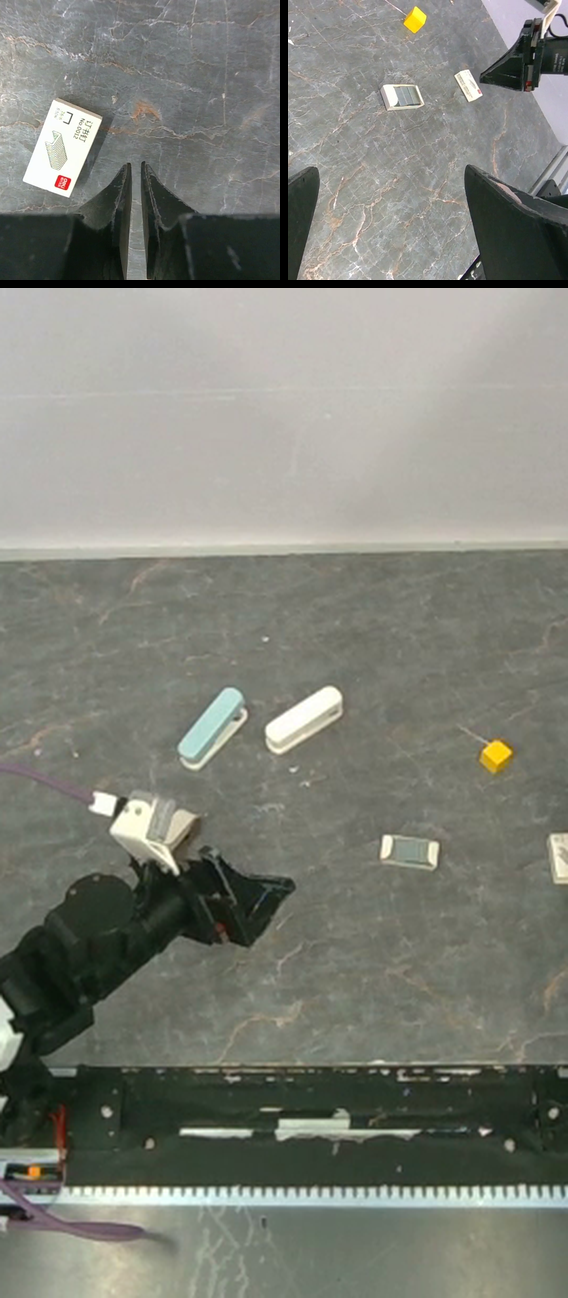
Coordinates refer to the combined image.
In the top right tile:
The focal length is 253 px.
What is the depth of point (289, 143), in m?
0.237
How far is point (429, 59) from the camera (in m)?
0.425
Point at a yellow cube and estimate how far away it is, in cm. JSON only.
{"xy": [415, 19], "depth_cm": 40.3}
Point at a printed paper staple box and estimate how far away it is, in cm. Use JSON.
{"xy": [468, 86], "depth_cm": 44.1}
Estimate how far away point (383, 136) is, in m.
0.307
